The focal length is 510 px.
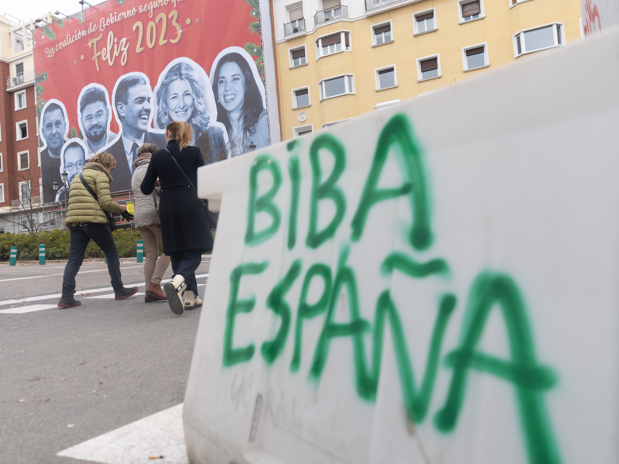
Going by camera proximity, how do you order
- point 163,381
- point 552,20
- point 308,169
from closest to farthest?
point 308,169 → point 163,381 → point 552,20

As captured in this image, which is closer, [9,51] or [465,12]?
[465,12]

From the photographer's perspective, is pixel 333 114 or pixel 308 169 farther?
pixel 333 114

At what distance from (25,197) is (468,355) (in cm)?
4859

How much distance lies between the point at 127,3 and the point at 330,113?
20514mm

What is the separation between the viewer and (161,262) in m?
5.39

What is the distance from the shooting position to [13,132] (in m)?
46.9

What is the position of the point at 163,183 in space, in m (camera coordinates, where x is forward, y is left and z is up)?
(4.82, 1.39, 0.46)

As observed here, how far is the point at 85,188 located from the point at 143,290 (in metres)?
2.06

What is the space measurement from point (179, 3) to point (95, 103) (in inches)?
418

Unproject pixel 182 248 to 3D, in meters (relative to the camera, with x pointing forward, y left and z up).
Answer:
(4.71, 1.18, -0.15)

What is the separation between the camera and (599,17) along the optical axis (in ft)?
8.11

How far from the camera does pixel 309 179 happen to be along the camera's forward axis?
153 centimetres

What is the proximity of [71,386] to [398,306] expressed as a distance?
2.28 m

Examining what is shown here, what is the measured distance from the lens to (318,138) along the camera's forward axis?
1488 mm

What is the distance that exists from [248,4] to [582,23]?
34.3 meters

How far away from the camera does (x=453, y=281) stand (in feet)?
3.51

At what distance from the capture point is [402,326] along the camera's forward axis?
3.82 ft

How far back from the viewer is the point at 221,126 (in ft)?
110

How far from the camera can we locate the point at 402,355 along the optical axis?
3.79 ft

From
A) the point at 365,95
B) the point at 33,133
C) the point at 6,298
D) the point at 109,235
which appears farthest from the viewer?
the point at 33,133

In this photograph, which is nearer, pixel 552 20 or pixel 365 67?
pixel 552 20

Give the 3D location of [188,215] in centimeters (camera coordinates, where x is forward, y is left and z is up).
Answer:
(471, 112, 15)
